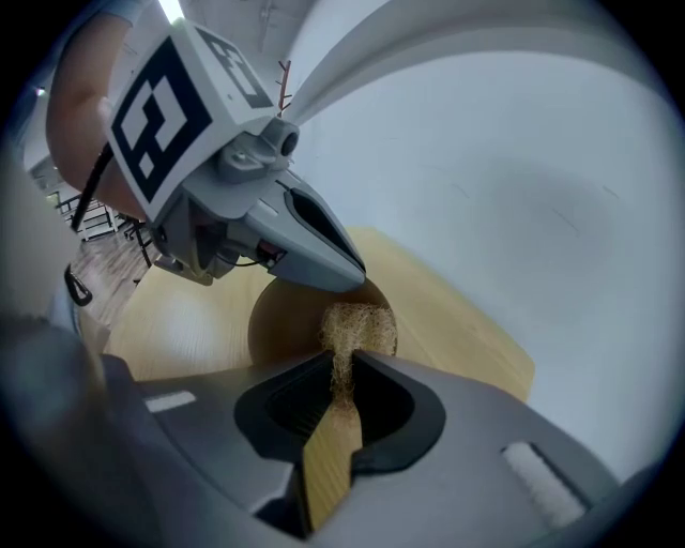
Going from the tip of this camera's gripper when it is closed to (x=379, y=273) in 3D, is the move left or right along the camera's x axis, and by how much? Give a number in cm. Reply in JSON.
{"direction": "right", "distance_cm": 8.0}

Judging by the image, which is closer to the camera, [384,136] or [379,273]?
[379,273]

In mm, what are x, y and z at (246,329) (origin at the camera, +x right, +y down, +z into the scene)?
(-110, 66, 160)

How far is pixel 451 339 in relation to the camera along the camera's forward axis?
206 millimetres

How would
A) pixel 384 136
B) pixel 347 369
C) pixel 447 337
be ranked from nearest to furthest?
pixel 347 369 → pixel 447 337 → pixel 384 136

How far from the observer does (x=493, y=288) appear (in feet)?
0.794

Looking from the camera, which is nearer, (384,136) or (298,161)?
(384,136)

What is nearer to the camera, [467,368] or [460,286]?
[467,368]

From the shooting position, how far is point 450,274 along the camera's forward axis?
331 millimetres

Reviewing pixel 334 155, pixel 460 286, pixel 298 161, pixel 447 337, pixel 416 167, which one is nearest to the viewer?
pixel 447 337

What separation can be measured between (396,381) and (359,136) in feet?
2.501

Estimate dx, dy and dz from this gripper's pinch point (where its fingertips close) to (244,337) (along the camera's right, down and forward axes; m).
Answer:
(-0.101, 0.020, 0.045)

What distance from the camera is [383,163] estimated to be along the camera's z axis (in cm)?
46.2

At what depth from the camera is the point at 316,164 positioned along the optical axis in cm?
96.6

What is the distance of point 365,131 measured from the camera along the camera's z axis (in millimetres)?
502

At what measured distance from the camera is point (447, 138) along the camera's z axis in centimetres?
26.7

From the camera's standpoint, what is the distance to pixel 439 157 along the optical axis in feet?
0.987

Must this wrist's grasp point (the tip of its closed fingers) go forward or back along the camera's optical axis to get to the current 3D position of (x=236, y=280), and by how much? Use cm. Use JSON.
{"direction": "forward", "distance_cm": 11.0}

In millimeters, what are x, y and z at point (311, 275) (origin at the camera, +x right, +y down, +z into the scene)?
(-17, 3, 86)

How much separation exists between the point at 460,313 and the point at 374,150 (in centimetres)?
56.2

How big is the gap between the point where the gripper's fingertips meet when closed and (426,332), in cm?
17.2

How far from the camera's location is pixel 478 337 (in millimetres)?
211

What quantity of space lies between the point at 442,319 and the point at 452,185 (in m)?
0.285

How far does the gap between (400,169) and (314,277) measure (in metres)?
0.474

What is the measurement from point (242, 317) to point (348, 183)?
67.1cm

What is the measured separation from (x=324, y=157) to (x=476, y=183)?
0.859 m

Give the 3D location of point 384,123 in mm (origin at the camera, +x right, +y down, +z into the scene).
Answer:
(134, -483, 413)
